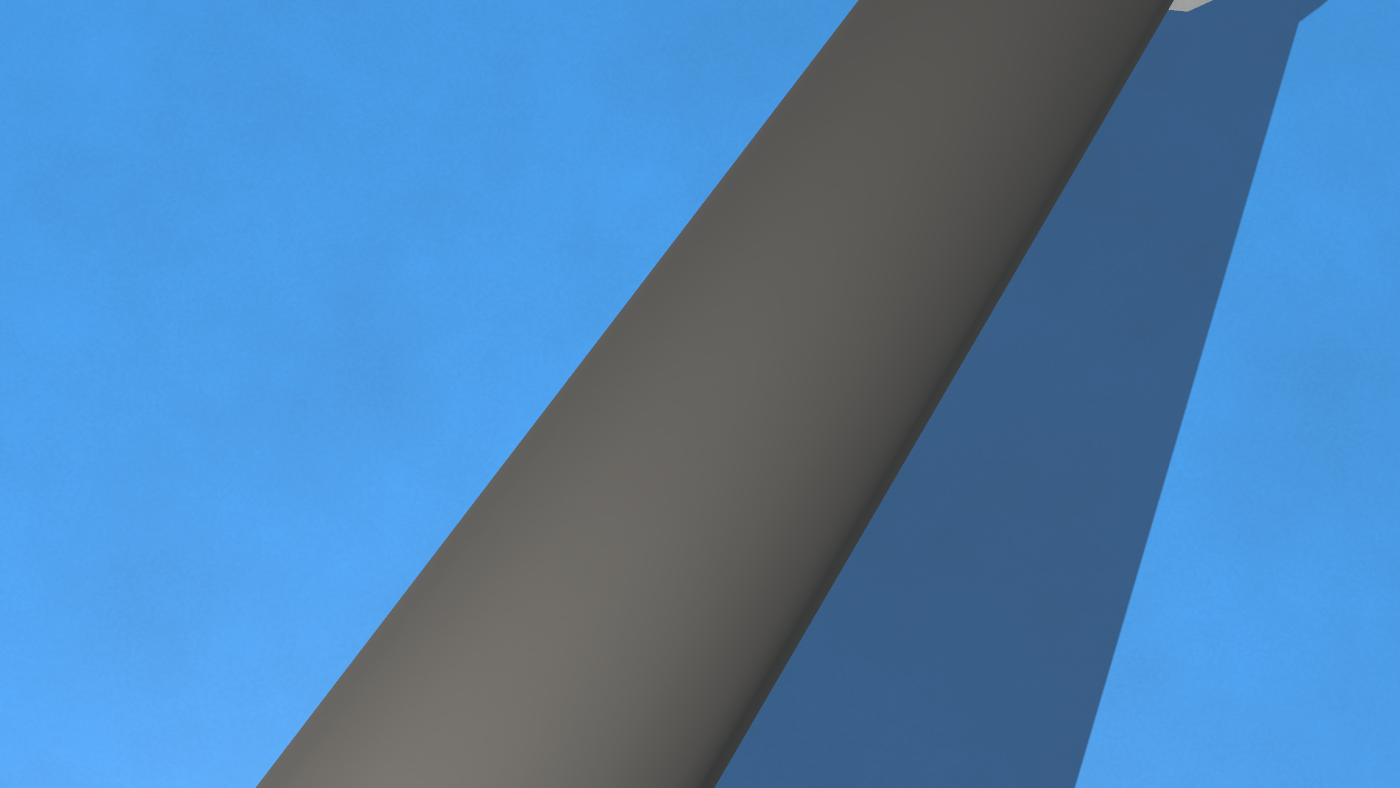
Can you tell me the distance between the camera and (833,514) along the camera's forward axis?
46.2cm

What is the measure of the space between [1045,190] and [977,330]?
3.7 centimetres

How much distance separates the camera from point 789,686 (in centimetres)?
73.6

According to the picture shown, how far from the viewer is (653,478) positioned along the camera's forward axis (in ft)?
1.444

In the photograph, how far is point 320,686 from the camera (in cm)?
73.5

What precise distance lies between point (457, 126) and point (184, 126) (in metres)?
0.056

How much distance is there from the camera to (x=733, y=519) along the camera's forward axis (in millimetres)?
442

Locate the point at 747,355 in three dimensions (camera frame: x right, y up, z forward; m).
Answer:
(0.006, 0.005, 0.467)

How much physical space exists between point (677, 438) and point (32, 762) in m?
0.314

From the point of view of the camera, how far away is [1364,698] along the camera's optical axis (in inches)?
29.00

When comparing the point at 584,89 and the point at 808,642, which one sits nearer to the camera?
the point at 808,642

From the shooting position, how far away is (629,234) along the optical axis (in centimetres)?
77.5

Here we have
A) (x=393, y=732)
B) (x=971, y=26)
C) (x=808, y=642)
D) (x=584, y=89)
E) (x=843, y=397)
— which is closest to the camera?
(x=393, y=732)

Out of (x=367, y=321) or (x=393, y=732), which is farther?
(x=367, y=321)

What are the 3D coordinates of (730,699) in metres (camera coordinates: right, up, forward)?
(0.003, -0.035, 0.430)

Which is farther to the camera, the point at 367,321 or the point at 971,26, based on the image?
the point at 367,321

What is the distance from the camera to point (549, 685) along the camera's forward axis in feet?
1.325

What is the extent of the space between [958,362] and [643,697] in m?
0.116

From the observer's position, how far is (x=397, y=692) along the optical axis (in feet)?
1.317

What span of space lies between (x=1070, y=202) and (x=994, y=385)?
4.5 centimetres

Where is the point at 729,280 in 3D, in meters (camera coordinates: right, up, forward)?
(0.004, 0.014, 0.482)

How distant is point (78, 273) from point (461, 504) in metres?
0.094

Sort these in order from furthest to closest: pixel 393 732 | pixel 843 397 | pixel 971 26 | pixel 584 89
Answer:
pixel 584 89
pixel 971 26
pixel 843 397
pixel 393 732
